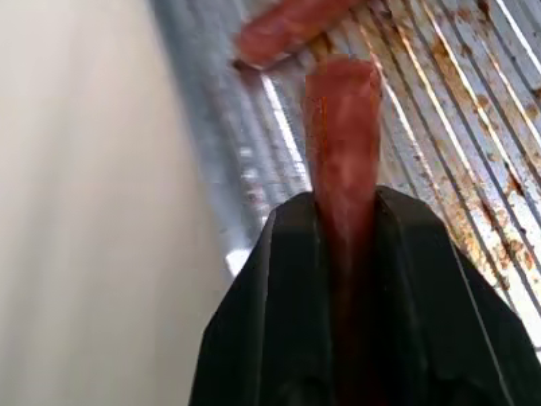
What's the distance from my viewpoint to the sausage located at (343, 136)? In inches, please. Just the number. 3.4
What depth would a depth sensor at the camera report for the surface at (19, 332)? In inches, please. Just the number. 7.3
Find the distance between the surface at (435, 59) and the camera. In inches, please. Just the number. 7.1
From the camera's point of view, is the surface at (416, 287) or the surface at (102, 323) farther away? surface at (102, 323)
